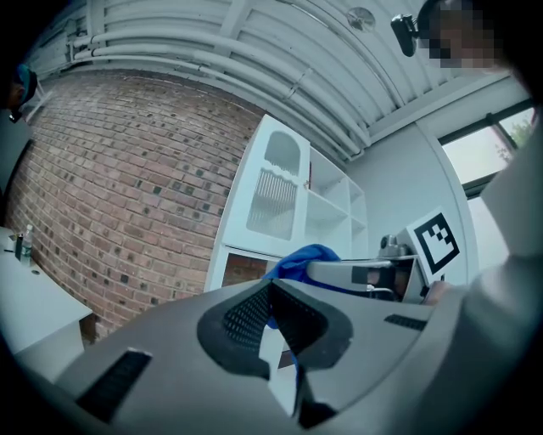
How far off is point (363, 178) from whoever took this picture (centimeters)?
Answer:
About 132.4cm.
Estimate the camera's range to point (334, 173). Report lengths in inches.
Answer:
About 33.8in.
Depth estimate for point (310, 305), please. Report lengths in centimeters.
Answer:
About 6.4cm.
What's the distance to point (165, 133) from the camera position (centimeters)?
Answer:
About 57.9cm.
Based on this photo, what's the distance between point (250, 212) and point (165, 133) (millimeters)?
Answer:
About 794mm.
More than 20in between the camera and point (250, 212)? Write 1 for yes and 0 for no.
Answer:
0
